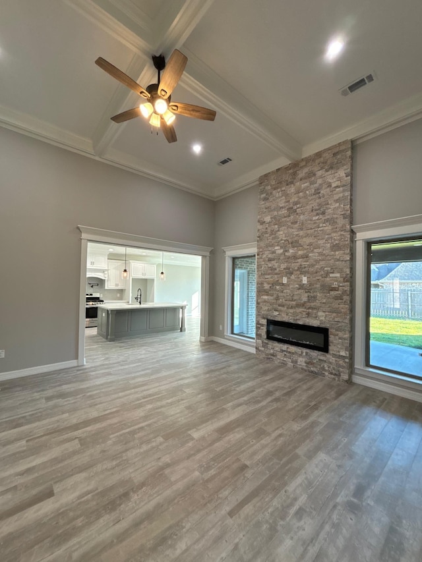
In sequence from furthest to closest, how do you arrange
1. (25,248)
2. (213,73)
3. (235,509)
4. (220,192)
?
(220,192) > (25,248) > (213,73) > (235,509)

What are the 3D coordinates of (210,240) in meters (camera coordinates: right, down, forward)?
(-0.03, -1.14, 6.33)

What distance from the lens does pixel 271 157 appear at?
468cm

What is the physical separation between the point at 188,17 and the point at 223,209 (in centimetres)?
414

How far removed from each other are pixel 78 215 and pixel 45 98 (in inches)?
66.8

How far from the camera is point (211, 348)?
557cm

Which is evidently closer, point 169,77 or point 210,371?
point 169,77

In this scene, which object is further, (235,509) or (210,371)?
(210,371)

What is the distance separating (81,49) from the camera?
8.48 feet

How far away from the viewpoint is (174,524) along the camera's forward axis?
4.70ft

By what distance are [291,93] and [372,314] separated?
353 cm

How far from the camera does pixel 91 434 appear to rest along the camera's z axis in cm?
229

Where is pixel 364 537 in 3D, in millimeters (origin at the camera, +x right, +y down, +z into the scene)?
(936, 1560, 1383)

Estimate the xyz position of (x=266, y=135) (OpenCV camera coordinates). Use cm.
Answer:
(90, -237, 371)

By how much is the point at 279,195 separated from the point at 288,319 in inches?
100

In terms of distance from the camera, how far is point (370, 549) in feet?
4.33

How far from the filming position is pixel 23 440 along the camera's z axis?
219 cm

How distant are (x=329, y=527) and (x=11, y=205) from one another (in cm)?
525

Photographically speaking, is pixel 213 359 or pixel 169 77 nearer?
pixel 169 77

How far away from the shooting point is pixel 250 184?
5.43 m

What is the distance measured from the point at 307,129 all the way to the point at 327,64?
1.16m

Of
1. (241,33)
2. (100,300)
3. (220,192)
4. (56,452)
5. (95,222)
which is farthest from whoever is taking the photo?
(100,300)

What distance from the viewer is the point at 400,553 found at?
1.30 metres
